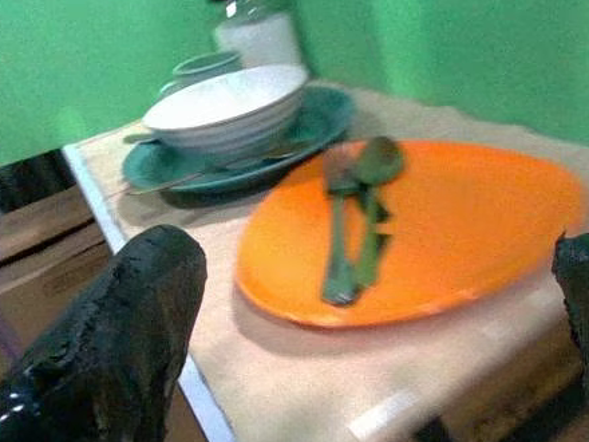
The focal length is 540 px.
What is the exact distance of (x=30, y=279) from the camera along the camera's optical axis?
0.81 m

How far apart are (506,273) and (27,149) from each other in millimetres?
677

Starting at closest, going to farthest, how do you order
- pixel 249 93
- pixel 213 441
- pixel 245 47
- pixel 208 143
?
pixel 213 441
pixel 208 143
pixel 249 93
pixel 245 47

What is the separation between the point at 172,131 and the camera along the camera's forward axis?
443mm

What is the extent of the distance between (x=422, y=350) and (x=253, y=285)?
0.11 metres

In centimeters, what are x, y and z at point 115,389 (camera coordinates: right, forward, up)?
(-2.1, 6.8, -2.0)

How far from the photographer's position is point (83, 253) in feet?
2.72

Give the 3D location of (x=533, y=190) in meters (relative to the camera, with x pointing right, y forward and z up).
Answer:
(0.153, 0.334, 0.019)

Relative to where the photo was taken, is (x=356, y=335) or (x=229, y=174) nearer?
(x=356, y=335)

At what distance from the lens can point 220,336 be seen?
0.32m

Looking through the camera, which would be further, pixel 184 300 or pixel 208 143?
pixel 208 143

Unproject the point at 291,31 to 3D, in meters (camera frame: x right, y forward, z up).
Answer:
(-0.004, 0.680, 0.239)

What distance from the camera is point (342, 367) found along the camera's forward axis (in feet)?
0.89

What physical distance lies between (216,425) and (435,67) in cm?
38.1

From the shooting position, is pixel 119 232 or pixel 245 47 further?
pixel 245 47

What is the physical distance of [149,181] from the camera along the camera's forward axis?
0.49m

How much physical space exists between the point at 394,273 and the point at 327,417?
9.6cm

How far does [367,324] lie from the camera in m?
0.29

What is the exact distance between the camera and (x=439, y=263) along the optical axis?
0.31m

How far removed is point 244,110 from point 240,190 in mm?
122

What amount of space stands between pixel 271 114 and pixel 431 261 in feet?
0.66

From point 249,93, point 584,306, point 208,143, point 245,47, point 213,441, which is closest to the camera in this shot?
point 584,306

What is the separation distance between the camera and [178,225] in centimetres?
44.2
